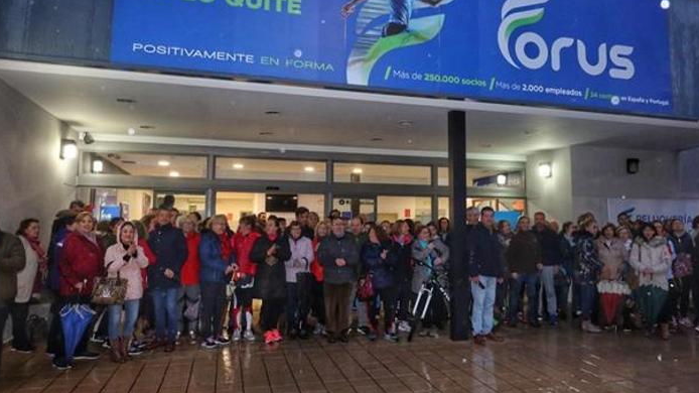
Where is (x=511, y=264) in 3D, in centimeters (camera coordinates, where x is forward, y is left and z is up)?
(817, -256, -107)

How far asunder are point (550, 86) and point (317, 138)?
435 cm

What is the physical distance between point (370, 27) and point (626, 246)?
4964mm

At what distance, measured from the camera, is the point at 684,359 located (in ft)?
20.1

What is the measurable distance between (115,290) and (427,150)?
705 cm

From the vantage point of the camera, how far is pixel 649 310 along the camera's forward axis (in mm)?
7391

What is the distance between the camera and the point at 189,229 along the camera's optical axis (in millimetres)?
6977

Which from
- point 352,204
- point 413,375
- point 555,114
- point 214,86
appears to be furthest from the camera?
point 352,204

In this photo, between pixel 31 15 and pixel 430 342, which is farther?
pixel 430 342

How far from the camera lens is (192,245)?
690cm

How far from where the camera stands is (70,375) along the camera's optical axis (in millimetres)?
5636

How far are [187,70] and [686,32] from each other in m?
8.14

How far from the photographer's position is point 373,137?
9.80 metres

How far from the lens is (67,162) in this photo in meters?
9.22

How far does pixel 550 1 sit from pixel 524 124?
6.41 feet

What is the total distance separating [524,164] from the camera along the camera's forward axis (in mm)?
11726

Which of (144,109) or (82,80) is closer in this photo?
(82,80)

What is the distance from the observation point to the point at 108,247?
6544mm

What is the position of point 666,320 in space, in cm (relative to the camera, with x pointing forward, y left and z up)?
(733, -455, -178)

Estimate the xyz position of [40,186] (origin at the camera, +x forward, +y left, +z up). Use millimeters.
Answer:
(7964, 4580, 151)

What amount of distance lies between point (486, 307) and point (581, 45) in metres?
4.32

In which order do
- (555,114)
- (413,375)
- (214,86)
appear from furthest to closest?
(555,114), (214,86), (413,375)

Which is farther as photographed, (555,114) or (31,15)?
(555,114)
